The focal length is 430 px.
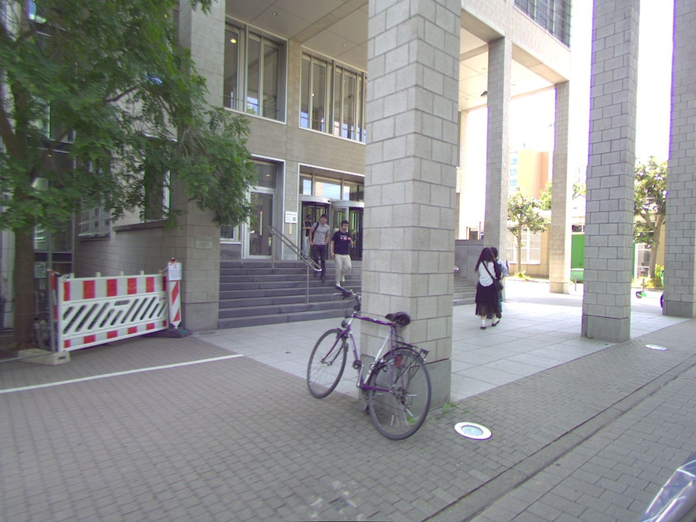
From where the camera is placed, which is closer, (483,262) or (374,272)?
(374,272)

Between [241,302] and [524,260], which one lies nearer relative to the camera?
[241,302]

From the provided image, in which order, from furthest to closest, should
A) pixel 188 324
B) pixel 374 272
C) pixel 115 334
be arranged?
pixel 188 324 > pixel 115 334 > pixel 374 272

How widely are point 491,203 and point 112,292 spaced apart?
12.6 m

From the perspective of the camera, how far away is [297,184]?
15.9m

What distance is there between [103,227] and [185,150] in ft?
26.7

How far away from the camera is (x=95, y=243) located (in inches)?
546

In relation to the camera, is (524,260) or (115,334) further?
(524,260)

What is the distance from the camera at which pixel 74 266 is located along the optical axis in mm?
17022

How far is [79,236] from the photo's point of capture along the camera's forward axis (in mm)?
16077

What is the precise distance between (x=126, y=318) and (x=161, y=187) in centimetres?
455

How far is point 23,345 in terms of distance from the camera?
21.8 feet

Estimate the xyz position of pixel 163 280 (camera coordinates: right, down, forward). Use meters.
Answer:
(-3.23, 0.33, 7.52)

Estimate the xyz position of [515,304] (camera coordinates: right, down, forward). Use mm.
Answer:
(5337, 1321, 13863)

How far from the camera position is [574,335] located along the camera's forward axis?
25.8 feet

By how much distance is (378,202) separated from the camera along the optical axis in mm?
4135

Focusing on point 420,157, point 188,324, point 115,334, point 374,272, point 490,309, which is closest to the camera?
point 420,157

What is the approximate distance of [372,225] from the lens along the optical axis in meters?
4.19

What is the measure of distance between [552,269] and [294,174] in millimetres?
11895

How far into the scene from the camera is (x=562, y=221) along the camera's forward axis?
18.8 m

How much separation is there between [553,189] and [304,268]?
12777 millimetres

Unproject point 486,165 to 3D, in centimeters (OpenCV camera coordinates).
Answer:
(493, -328, 1542)

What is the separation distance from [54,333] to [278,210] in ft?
32.3
